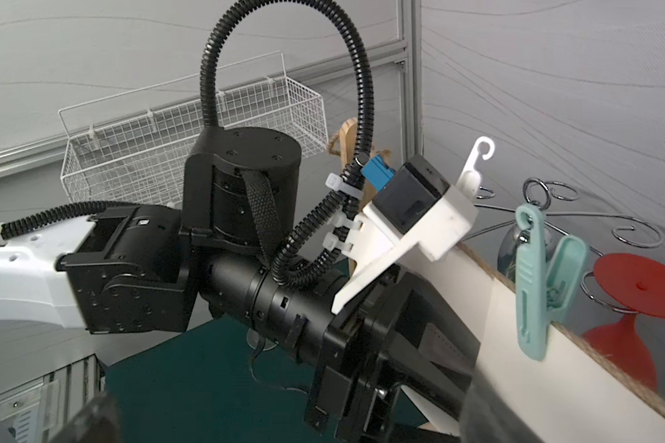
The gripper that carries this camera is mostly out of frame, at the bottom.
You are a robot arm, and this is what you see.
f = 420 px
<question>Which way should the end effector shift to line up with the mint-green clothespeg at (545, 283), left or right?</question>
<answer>right</answer>
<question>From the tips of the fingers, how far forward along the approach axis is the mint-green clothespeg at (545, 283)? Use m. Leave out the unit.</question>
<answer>0.092</answer>
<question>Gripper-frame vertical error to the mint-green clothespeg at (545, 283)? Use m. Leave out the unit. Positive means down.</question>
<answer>0.041</answer>
